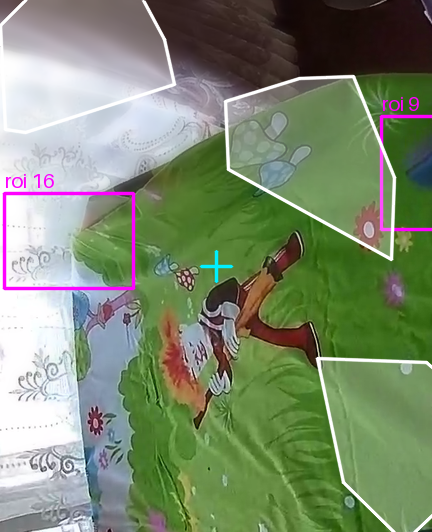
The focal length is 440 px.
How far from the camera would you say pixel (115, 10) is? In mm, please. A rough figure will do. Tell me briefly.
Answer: 794 millimeters from the camera.
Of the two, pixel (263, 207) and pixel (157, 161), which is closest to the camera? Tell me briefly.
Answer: Going with pixel (263, 207).
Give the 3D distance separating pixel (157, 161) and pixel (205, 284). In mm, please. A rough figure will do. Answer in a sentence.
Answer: I'd say 620 millimeters.
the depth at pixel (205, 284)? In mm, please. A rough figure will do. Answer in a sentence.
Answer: That's 487 millimeters.
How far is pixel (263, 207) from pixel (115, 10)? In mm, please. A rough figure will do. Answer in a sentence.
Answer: My estimate is 686 millimeters.
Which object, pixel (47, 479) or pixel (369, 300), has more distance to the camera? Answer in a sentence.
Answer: Pixel (47, 479) is the farther one.
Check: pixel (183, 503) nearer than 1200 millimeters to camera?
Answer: yes
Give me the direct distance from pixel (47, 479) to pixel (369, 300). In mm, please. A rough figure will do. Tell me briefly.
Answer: Close to 595 millimeters.
